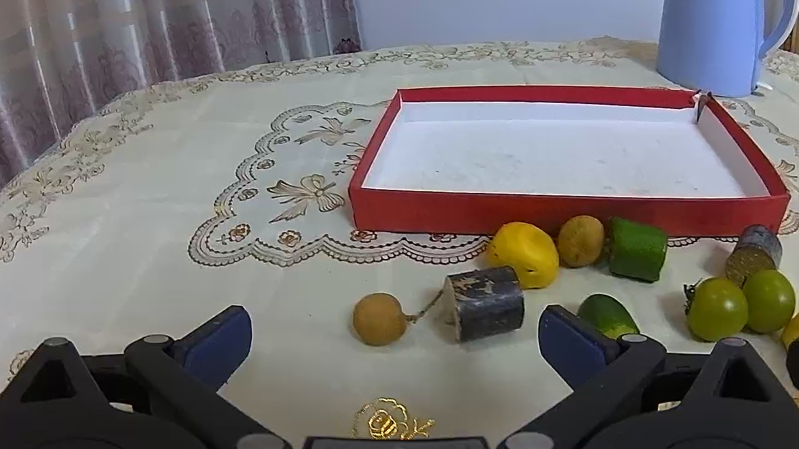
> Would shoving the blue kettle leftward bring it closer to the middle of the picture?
yes
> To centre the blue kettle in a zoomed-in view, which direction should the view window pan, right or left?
right
